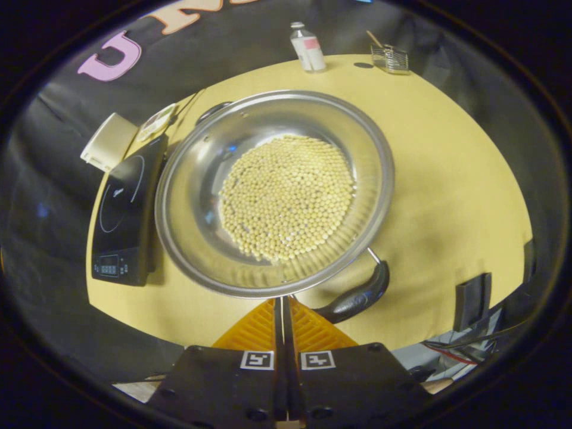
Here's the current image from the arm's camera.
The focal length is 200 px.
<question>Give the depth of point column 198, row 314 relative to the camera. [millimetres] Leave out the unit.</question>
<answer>208</answer>
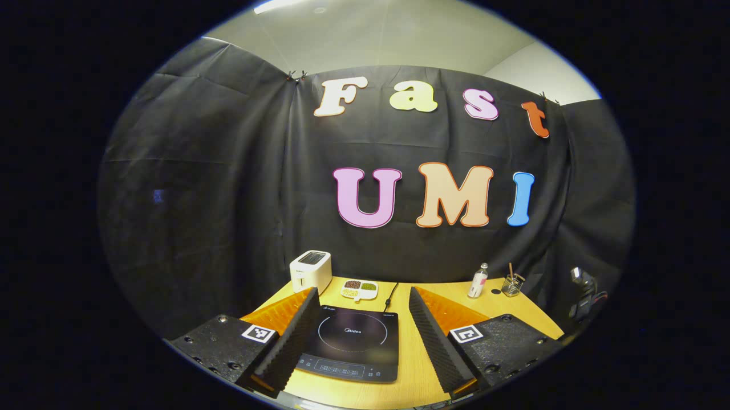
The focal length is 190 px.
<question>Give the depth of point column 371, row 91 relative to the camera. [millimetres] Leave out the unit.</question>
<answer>737</answer>
